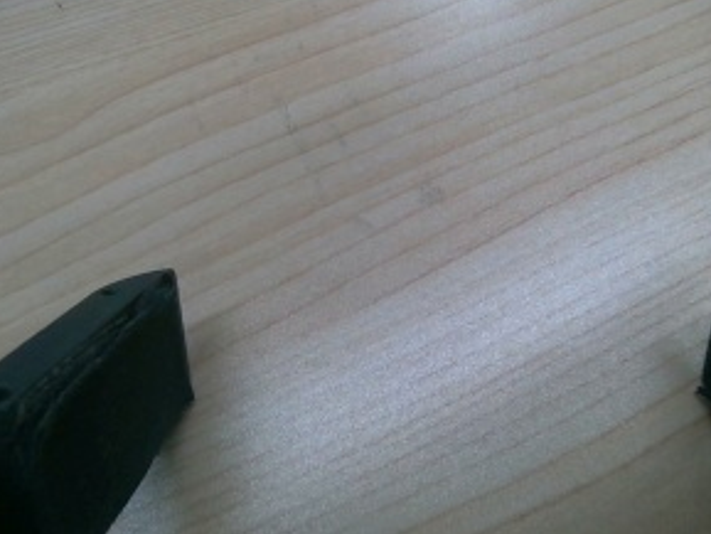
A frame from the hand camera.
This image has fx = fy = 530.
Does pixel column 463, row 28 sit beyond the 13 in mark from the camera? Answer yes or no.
No.

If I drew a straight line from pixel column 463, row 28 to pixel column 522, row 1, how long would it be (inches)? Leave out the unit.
0.8

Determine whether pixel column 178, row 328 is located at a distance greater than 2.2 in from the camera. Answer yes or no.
Yes.

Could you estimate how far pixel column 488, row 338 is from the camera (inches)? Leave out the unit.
4.0

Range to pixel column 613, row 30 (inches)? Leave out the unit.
5.2

